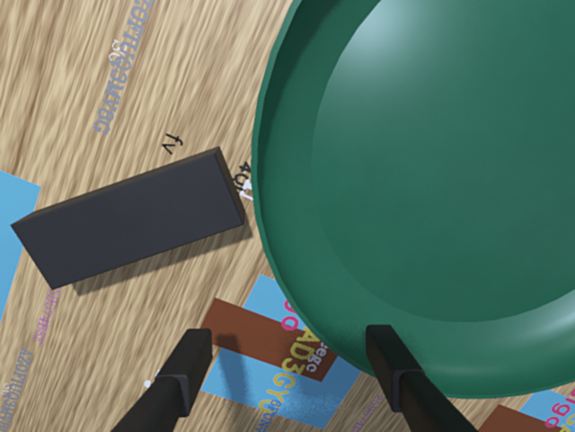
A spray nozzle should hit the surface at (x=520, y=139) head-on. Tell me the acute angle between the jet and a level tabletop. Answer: 90 deg
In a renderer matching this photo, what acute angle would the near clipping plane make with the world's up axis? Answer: 70 deg
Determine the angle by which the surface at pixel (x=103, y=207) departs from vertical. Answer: 90 deg
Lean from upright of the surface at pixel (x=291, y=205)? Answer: 59 deg
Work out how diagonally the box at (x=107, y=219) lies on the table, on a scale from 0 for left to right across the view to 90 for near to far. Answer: 19 deg
